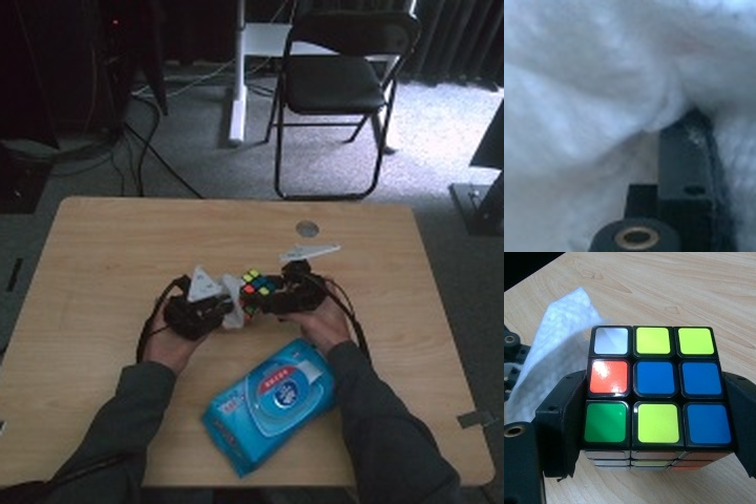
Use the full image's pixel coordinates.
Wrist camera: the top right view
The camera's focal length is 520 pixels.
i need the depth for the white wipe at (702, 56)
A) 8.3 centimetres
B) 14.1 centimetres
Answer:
A)
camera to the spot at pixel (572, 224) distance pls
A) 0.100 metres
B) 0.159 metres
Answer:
A)
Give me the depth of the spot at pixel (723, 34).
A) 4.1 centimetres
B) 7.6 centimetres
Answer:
B)
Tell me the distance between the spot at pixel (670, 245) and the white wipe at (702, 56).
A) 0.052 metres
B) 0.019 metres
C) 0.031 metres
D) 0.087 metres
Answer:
C)
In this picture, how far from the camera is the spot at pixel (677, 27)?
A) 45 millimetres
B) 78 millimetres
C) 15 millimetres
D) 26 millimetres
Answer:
B)
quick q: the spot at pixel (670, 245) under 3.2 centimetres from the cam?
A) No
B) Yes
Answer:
A)
